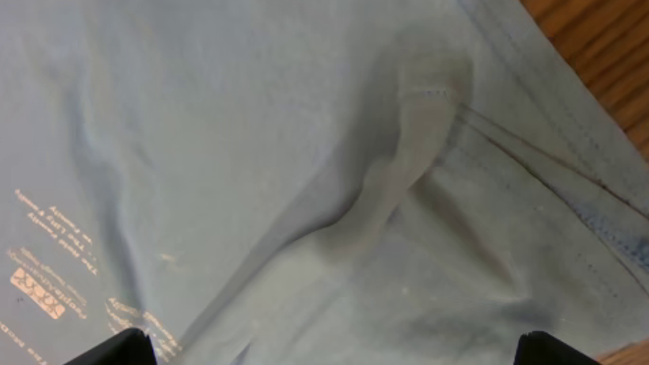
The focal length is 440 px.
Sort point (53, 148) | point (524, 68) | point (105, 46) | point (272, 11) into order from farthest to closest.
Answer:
point (53, 148) → point (105, 46) → point (272, 11) → point (524, 68)

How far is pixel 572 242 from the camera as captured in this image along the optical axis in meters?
0.170

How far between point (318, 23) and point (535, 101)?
8.6 centimetres

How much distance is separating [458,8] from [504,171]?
0.206 feet

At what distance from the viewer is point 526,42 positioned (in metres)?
0.152

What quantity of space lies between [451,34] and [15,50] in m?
0.212

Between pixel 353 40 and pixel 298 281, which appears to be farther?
pixel 298 281

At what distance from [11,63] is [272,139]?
5.76 inches

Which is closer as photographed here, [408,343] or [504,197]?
[504,197]

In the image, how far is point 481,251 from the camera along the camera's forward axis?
18.3 cm

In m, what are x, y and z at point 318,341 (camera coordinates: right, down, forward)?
(-0.003, 0.083, 0.228)

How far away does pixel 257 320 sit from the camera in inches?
9.30

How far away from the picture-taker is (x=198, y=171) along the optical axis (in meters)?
0.215

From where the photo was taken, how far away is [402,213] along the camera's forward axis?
0.189m

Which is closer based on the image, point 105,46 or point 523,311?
point 523,311

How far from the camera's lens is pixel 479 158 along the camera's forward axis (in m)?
0.170

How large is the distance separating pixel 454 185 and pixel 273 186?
81 millimetres

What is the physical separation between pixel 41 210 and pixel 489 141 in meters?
0.249

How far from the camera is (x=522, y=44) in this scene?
0.153 m

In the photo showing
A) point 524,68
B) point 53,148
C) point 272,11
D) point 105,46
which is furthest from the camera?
point 53,148

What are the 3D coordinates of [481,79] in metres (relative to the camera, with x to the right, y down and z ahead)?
(0.058, -0.038, 0.161)

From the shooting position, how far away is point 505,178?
0.557 feet

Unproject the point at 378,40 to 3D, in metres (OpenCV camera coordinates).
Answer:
(0.020, -0.054, 0.168)
